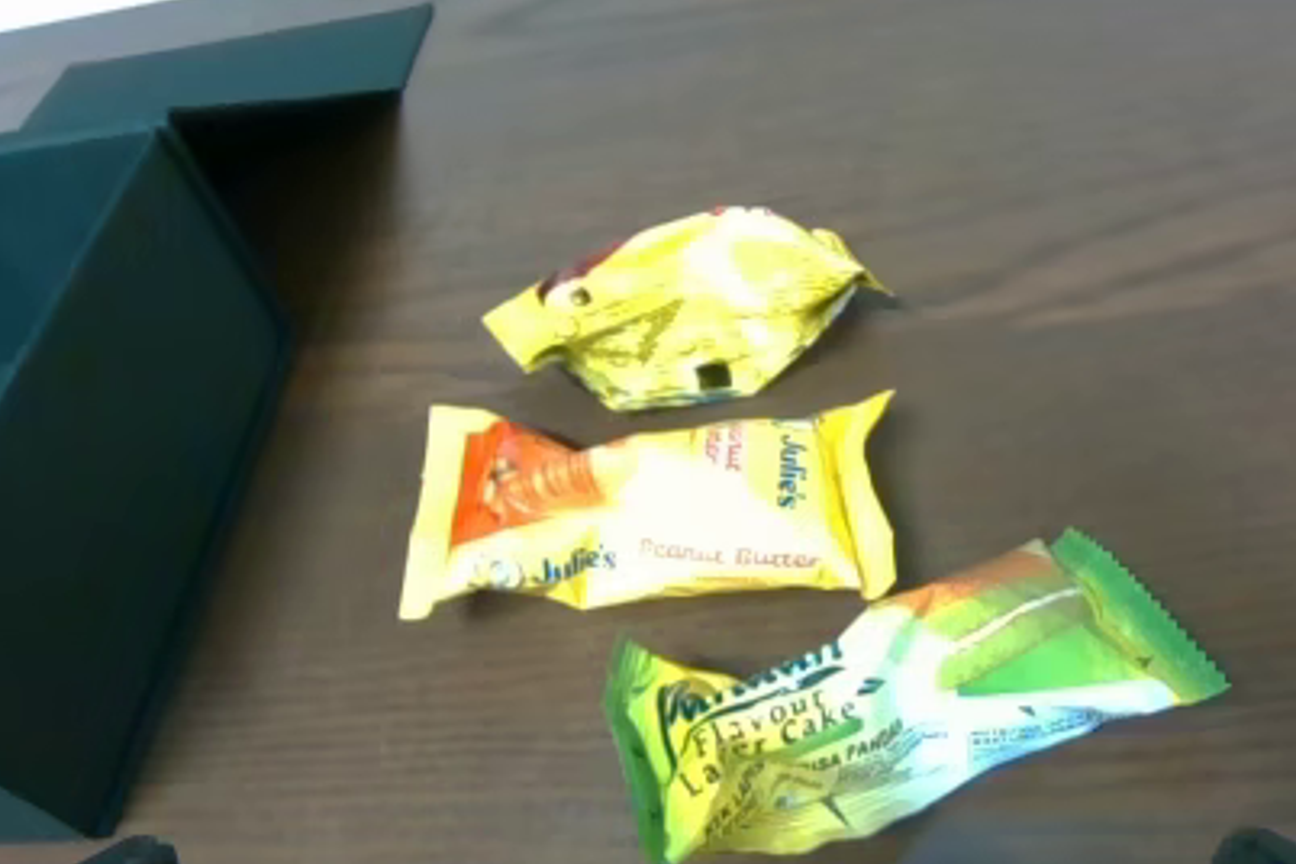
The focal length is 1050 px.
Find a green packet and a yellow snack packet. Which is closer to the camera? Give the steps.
Green packet: at (994, 662), depth ~ 20.9 cm
Yellow snack packet: at (714, 507), depth ~ 25.2 cm
Compare the depths: 20.9 < 25.2
Closer: green packet
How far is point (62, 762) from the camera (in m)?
0.23
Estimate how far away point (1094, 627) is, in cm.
21.8
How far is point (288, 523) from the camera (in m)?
0.30
